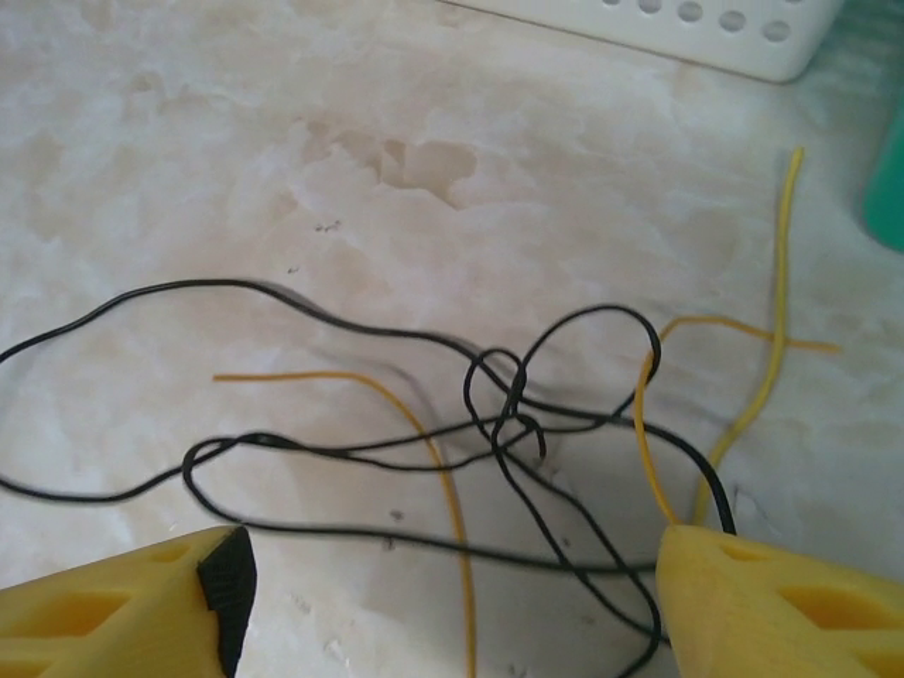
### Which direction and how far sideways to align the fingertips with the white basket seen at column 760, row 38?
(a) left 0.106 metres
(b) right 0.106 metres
b

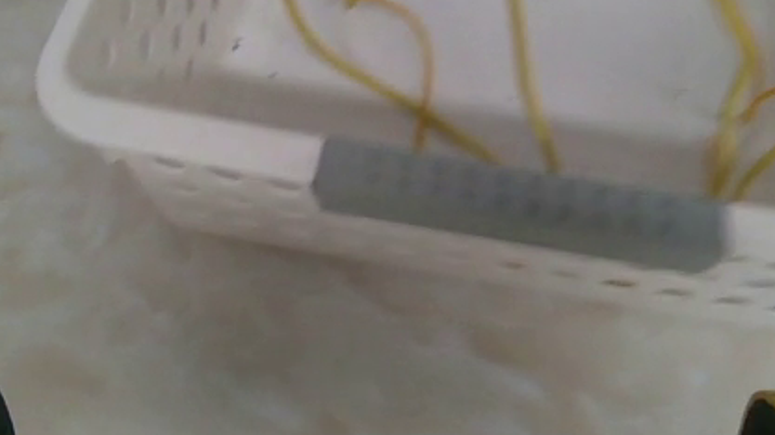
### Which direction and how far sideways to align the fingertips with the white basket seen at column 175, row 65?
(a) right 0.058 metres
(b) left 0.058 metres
b

